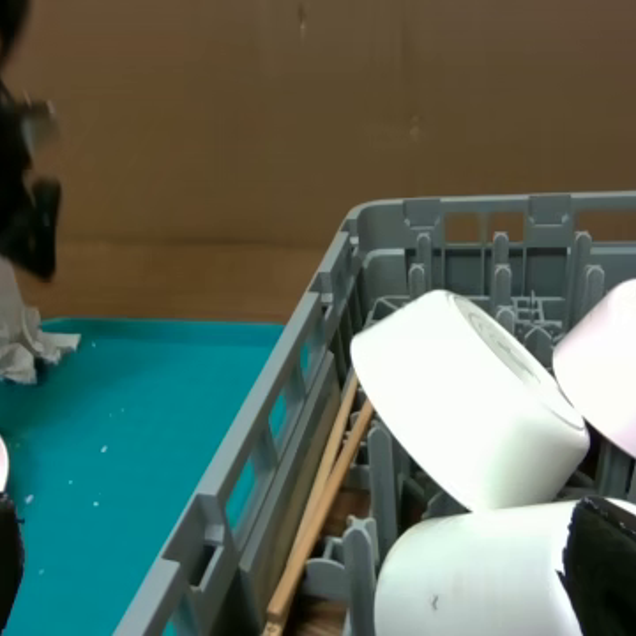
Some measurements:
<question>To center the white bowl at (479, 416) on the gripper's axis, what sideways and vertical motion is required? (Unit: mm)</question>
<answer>Right by 73 millimeters, down by 57 millimeters</answer>
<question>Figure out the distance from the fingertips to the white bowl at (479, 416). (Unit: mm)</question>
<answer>Around 148 millimeters</answer>
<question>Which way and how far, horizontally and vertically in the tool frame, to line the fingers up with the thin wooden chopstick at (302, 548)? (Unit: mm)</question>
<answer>Right by 4 millimeters, down by 134 millimeters</answer>
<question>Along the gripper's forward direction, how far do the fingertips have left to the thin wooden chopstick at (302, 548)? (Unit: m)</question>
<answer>Around 0.122 meters</answer>
